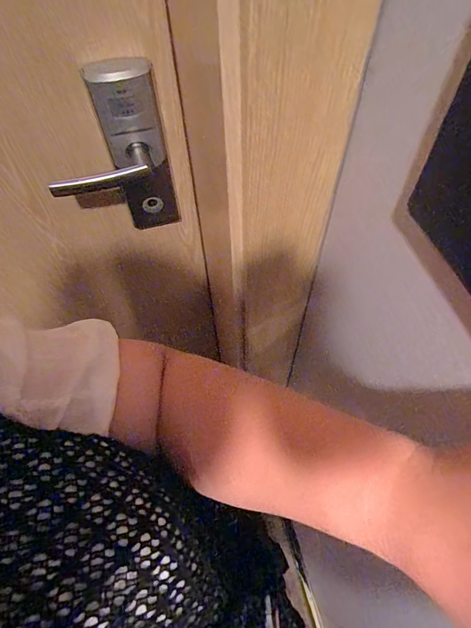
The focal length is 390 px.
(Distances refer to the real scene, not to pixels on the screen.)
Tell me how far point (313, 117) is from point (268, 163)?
0.142 feet

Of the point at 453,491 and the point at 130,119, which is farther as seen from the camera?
the point at 130,119

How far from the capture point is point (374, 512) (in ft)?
0.54

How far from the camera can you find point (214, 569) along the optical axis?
0.23 metres

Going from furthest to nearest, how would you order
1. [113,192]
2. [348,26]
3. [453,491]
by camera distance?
[113,192] > [348,26] > [453,491]

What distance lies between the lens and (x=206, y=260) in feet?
2.33

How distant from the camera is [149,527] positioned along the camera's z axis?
0.20 meters

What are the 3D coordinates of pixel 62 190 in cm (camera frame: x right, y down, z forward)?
(-20.8, -14.9, 47.5)

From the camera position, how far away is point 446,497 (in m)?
0.15

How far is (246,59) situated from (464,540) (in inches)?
10.04

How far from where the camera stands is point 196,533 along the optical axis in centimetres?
23.0

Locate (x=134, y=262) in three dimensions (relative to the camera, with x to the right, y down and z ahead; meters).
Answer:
(-0.176, -0.091, 0.691)

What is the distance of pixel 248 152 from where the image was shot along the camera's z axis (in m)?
0.28

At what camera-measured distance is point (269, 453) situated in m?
0.21

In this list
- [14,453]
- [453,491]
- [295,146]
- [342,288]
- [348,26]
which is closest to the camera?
[453,491]

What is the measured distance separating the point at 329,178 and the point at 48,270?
1.775 feet

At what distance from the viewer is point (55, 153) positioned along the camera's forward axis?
497 millimetres

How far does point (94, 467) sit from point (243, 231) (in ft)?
0.74

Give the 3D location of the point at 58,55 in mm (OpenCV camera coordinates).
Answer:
(-176, -259, 391)

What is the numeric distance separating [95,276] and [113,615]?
595 millimetres

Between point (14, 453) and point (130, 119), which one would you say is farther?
point (130, 119)
